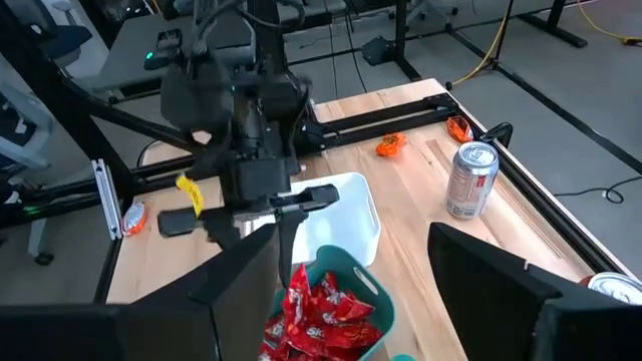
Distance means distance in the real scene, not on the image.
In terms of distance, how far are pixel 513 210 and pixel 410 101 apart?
0.374 meters

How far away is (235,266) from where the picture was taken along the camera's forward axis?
7.3 centimetres

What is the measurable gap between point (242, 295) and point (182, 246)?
1.857ft

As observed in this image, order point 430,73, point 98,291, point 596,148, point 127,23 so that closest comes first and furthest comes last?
point 98,291 < point 127,23 < point 596,148 < point 430,73

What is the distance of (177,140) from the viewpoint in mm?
624

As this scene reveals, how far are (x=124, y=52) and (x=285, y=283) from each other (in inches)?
43.21

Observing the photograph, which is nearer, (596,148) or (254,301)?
(254,301)

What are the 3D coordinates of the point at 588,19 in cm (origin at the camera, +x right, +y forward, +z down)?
(232.8, 287.3, -143.7)

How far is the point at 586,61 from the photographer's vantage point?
240.1 cm

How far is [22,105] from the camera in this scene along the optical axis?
1.487 metres

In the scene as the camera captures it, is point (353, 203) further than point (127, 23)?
No

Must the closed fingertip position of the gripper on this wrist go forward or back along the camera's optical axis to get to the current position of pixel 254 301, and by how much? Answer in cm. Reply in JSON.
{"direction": "back", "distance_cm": 2.9}

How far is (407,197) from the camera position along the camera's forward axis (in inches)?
23.57

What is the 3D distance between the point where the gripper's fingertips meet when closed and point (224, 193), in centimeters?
23.8

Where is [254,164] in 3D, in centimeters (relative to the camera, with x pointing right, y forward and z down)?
(-6.5, 29.3, -1.4)

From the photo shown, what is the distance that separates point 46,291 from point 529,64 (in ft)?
10.918

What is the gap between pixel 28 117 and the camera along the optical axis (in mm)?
1497

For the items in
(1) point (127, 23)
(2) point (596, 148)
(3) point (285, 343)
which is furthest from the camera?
(2) point (596, 148)

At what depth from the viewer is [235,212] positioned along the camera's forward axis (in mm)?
314

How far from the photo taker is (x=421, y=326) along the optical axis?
1.437 feet

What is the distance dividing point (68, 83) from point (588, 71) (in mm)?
2981

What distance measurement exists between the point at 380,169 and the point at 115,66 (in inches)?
35.69

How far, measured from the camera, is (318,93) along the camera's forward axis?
251.8 centimetres

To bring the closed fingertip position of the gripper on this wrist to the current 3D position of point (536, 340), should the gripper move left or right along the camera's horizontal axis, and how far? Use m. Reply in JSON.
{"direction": "right", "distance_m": 0.028}

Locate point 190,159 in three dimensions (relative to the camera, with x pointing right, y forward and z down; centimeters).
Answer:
(-30.2, 71.7, -4.6)

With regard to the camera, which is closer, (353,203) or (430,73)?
(353,203)

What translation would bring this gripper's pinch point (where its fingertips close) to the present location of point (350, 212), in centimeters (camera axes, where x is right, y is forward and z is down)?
(3.1, 46.4, 3.7)
